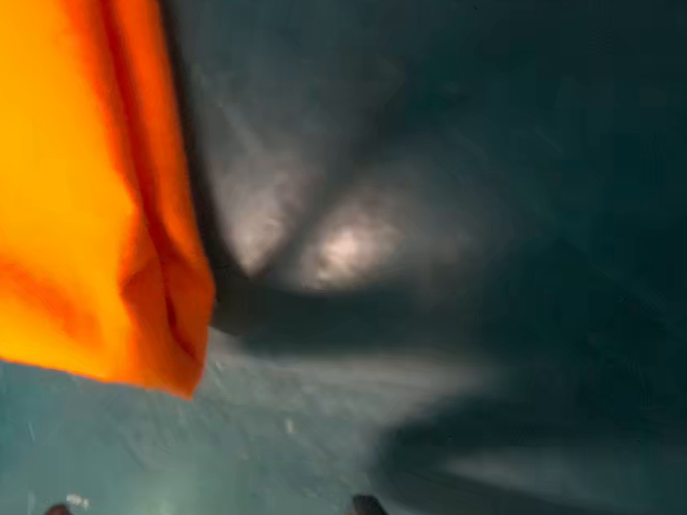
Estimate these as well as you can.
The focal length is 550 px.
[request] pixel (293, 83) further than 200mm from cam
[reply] no
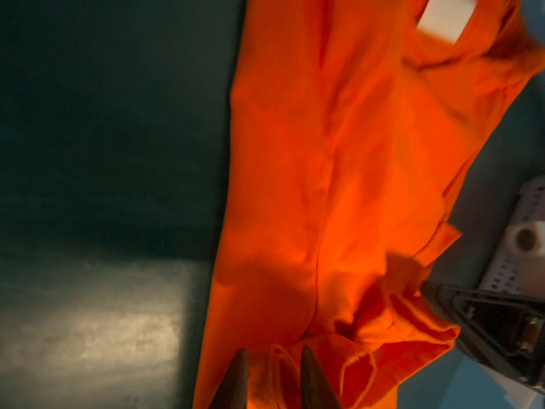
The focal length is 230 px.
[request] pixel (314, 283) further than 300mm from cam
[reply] no
